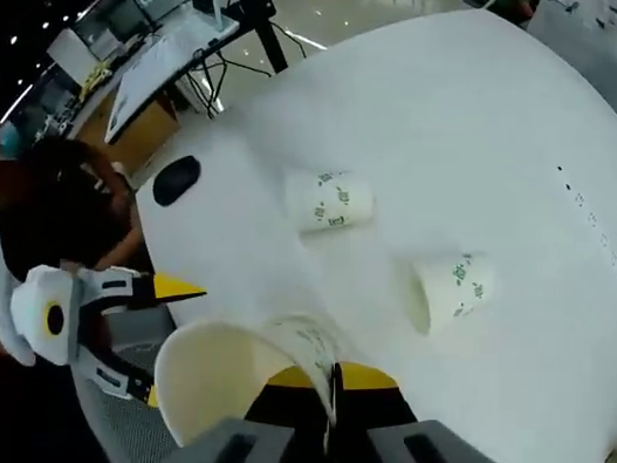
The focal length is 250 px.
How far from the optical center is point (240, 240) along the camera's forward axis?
0.31 m

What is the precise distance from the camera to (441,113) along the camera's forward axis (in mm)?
303

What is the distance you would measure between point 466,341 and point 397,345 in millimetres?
81

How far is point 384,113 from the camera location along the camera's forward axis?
12.75 inches

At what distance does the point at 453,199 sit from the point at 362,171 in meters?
0.12

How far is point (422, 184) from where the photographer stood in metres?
0.28

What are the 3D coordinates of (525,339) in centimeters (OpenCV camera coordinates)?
(25.7, 12.8, 18.7)

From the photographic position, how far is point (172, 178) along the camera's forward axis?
347 millimetres

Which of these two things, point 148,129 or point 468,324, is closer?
point 468,324

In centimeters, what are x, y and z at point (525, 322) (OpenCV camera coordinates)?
(25.7, 10.8, 19.3)

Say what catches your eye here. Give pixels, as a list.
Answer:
- held cup (226, 385)

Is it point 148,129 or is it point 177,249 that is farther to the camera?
point 148,129

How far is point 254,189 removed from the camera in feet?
1.08

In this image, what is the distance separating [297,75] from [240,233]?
314 millimetres

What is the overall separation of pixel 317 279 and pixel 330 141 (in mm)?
189

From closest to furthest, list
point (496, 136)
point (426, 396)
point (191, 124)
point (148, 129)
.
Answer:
1. point (426, 396)
2. point (496, 136)
3. point (148, 129)
4. point (191, 124)

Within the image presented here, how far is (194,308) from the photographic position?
296mm

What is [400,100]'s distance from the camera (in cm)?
32.6
